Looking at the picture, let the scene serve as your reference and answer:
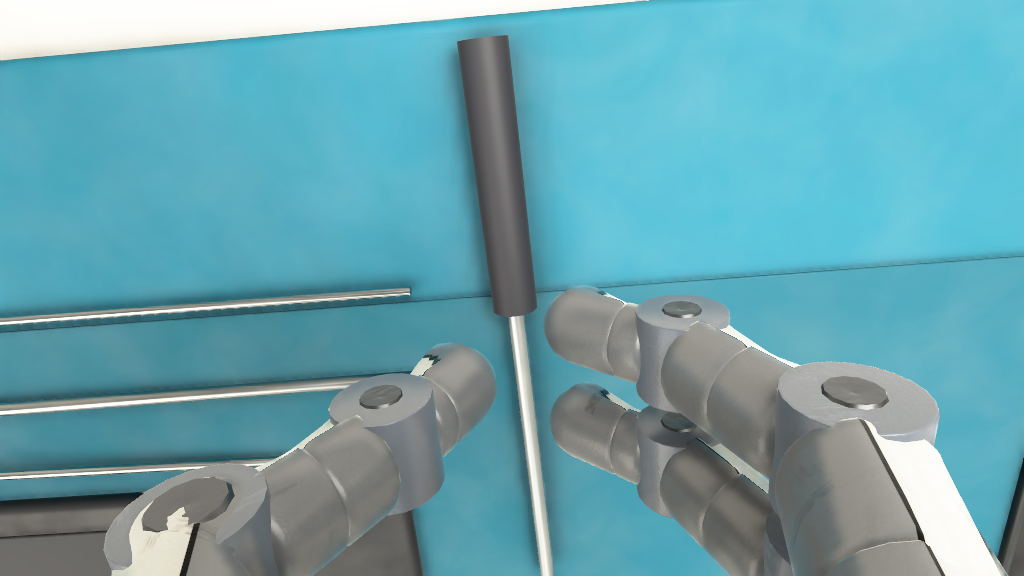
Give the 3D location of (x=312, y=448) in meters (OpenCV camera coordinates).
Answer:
(-0.031, 0.025, 0.091)

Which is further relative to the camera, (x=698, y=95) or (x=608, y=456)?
(x=698, y=95)

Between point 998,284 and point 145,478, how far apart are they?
0.381m

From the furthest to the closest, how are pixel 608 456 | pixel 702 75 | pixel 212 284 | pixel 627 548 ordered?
1. pixel 627 548
2. pixel 212 284
3. pixel 702 75
4. pixel 608 456

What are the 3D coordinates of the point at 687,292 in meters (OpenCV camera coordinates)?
(0.072, 0.002, 0.238)

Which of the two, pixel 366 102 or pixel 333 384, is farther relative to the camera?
pixel 333 384

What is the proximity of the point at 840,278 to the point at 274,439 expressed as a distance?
0.829ft

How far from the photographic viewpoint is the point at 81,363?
25.2cm

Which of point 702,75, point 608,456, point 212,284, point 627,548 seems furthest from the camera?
point 627,548

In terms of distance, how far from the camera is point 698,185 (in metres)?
0.225

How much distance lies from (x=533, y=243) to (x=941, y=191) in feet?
0.520

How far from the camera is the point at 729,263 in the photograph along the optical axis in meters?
0.236

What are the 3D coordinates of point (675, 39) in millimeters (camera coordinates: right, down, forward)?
(58, -88, 207)

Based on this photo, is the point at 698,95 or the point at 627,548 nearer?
the point at 698,95

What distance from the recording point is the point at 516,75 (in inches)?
8.34

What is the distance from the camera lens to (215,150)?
0.222 metres

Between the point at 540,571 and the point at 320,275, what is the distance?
17.4 centimetres

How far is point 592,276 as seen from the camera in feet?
0.783

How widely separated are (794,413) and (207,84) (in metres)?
0.223

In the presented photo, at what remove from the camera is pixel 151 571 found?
0.222 feet

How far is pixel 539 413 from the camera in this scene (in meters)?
0.259

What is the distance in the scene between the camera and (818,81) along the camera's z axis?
0.694 ft

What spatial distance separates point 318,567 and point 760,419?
0.067 meters
